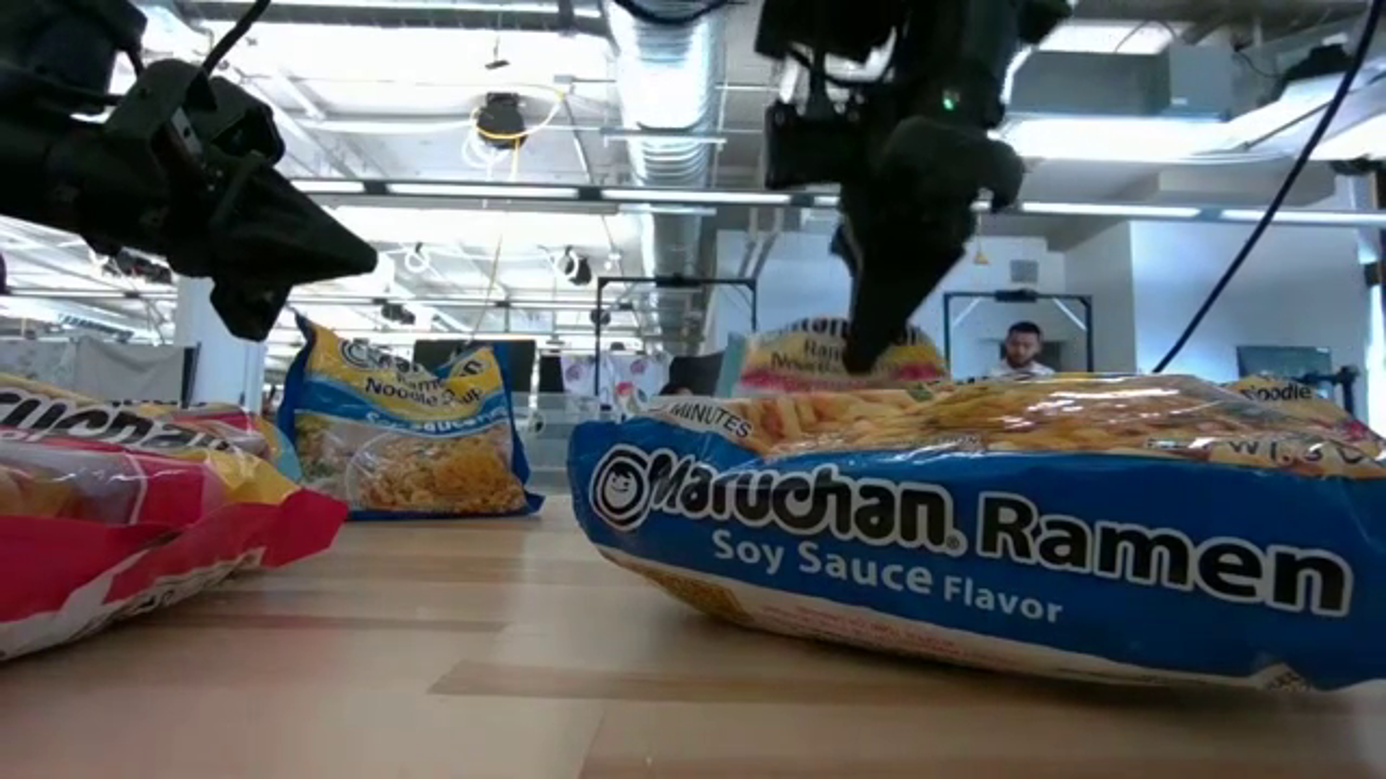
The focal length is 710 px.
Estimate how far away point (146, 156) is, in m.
0.315
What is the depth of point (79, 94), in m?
0.387
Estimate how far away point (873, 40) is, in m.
0.375
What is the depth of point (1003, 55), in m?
0.354
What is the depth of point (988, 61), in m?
0.349
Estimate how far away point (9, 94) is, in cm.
38.4
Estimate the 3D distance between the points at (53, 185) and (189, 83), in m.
0.109
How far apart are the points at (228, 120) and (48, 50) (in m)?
0.082
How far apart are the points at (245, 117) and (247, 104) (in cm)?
0.9
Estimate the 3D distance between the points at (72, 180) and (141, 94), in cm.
8.8
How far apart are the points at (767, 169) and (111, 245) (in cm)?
36.7
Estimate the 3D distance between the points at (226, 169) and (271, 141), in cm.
8.0
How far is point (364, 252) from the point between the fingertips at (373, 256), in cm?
0.7
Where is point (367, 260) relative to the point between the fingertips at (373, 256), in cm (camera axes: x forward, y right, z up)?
-0.6, -0.1, -0.4
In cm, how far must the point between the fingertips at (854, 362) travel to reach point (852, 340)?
1.3
